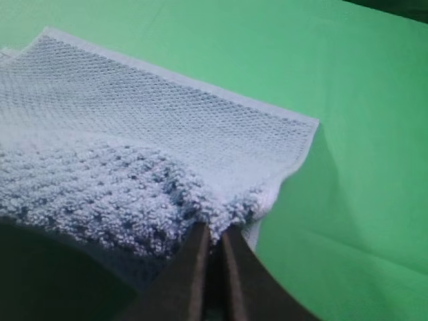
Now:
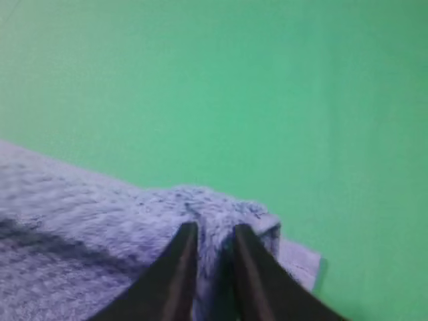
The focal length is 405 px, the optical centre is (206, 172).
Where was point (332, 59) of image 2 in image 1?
[341, 51]
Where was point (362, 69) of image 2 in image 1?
[360, 59]
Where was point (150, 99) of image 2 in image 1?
[220, 68]
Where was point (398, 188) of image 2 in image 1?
[378, 129]
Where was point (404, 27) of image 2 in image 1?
[391, 34]
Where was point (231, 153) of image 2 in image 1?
[272, 103]
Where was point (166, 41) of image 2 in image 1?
[231, 34]
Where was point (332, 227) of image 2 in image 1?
[333, 148]
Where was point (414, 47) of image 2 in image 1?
[396, 47]
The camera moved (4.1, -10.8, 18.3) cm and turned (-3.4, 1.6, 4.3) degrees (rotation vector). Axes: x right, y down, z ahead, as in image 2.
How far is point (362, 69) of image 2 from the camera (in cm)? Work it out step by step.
In image 1: (360, 59)
Lens distortion: small
With the camera's turn undone = (360, 59) rotated by (3.4, -1.6, -4.3) degrees = (340, 23)
Parallax in y = 23 - 69 = -46 px
Pixels from centre = 23 - 172 = -149 px
Depth = (focal length * move down - pixels from centre * move ahead) / parallax = (405 * (-10.8) - (-149) * 18.3) / (-46) = (-4374 - (-2726.7)) / (-46) = -1647.3 / (-46) = 35.8 cm
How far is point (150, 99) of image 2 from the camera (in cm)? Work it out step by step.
In image 1: (220, 68)
Lens distortion: small
With the camera's turn undone = (220, 68) rotated by (3.4, -1.6, -4.3) degrees = (200, 42)
Parallax in y = 42 - 99 = -57 px
Pixels from centre = 42 - 172 = -130 px
Depth = (focal length * move down - pixels from centre * move ahead) / parallax = (405 * (-10.8) - (-130) * 18.3) / (-57) = (-4374 - (-2379)) / (-57) = -1995 / (-57) = 35.0 cm
